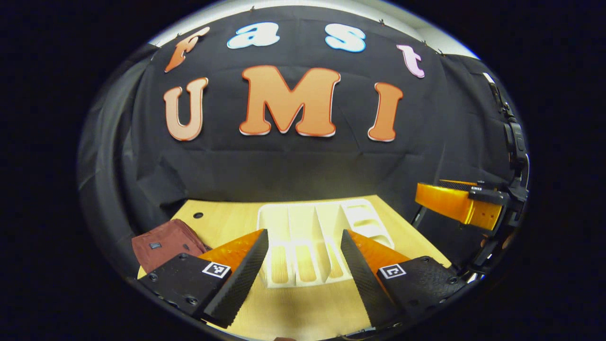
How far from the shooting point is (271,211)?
46.6cm

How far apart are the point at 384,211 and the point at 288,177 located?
1.740ft

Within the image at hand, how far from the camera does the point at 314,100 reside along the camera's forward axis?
0.47 metres

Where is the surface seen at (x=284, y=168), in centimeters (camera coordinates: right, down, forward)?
(-7.8, -2.3, 64.8)

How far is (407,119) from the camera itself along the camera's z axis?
0.54m

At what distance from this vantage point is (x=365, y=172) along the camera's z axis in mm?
704

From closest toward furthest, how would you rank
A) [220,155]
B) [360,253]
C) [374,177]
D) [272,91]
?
1. [360,253]
2. [272,91]
3. [220,155]
4. [374,177]

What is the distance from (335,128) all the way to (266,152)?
0.976 ft

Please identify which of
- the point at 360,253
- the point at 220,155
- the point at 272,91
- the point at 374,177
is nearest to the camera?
the point at 360,253

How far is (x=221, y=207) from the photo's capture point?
703 millimetres

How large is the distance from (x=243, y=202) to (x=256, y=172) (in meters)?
0.23

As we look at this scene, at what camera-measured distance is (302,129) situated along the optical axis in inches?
21.05

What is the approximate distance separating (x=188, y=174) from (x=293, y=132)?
56.5 cm

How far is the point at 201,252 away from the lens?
0.34 meters

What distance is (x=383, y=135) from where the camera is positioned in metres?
0.57

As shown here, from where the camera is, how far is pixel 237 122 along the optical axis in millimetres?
518

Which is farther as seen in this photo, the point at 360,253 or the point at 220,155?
the point at 220,155

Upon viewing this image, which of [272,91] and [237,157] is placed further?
[237,157]

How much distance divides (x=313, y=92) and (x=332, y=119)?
13.0 cm

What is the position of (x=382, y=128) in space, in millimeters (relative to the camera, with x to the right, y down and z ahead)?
(337, -214, 554)

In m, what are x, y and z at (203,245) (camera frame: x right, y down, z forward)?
(-0.328, 0.271, 0.365)

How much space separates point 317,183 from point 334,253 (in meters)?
0.37

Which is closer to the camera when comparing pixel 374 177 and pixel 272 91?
pixel 272 91
